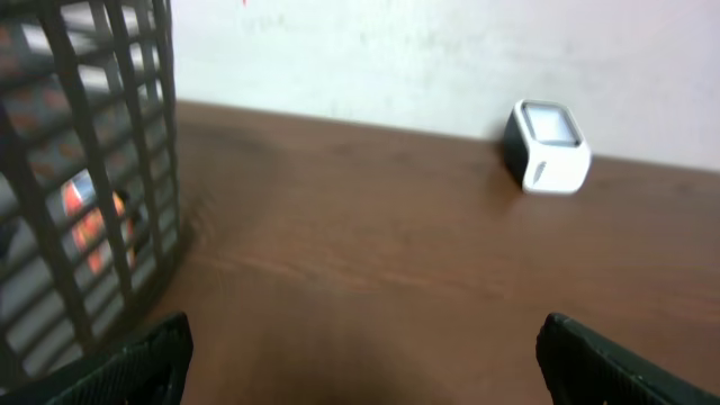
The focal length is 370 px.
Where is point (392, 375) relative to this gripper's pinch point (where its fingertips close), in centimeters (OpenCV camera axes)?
(2.3, 9.4, 17.4)

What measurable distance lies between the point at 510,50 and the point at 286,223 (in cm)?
42.4

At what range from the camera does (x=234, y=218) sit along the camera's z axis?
1.276 feet

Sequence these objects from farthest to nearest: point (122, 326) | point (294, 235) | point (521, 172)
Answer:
1. point (521, 172)
2. point (294, 235)
3. point (122, 326)

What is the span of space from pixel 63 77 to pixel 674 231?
63.1 cm

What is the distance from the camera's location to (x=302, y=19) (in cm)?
53.9

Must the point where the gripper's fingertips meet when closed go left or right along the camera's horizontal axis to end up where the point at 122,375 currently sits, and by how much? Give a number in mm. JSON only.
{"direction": "left", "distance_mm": 47}

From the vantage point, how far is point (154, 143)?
8.99 inches

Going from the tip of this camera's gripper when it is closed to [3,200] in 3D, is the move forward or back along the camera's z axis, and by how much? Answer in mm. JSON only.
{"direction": "forward", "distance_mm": 44}

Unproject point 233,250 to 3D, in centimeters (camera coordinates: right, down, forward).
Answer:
(-12.5, 4.6, 35.2)

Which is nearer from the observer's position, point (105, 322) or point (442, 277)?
point (105, 322)

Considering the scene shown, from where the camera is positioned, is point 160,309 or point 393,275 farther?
point 393,275

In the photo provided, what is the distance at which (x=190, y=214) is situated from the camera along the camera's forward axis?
0.387m

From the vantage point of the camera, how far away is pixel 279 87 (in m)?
0.598

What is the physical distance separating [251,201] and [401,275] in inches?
7.45

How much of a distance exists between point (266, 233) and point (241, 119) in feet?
0.926

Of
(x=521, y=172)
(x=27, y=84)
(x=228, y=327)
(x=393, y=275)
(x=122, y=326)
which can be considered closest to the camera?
(x=27, y=84)

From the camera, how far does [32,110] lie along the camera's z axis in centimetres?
14.1

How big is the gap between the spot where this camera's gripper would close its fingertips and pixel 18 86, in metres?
0.154

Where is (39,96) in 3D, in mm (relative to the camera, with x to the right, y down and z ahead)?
(-128, -42, 144)

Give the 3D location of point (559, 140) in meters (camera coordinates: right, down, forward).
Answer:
(0.271, -0.087, 0.500)

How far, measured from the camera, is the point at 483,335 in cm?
30.6

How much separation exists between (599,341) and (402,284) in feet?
0.892

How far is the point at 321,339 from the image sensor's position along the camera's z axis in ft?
0.940

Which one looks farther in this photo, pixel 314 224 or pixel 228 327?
pixel 314 224

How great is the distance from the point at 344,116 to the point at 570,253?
0.395m

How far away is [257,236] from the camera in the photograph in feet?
1.221
